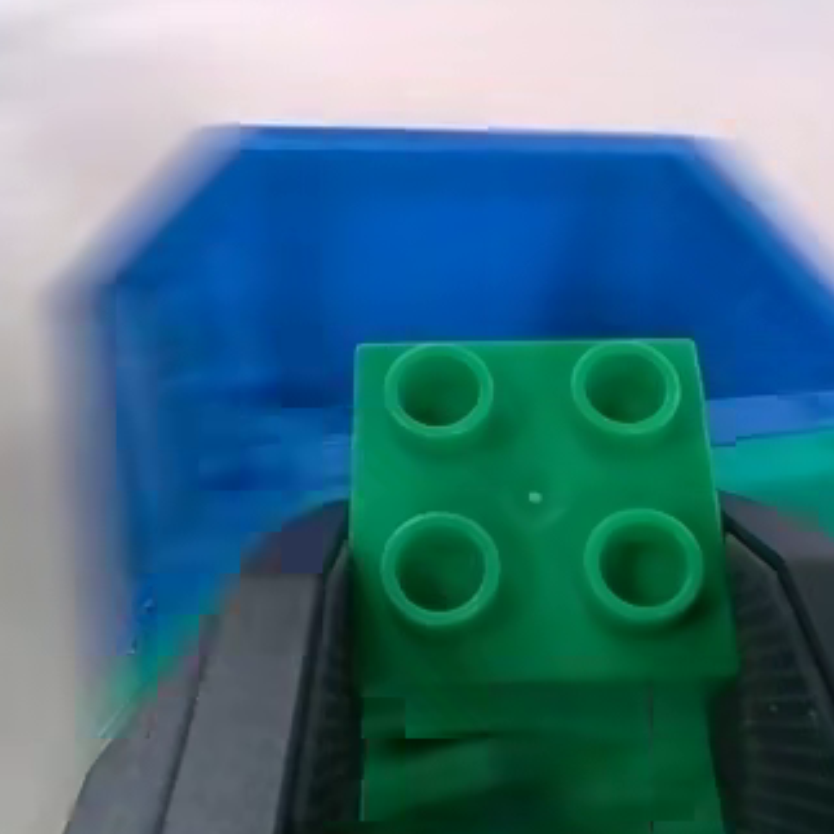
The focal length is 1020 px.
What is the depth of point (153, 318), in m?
0.239
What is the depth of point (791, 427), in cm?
20.5
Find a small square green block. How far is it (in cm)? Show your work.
Position in the image: (535, 533)
Endpoints: (351, 524), (717, 504)
Size in pixels = sqrt((717 - 351)**2 + (524 - 504)**2) = 367 px
Real size ~ 3.0 cm
Distance = focal length * real size / size in pixels = 1020 * 3.0 / 367 = 8.3 cm
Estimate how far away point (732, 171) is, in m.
0.282
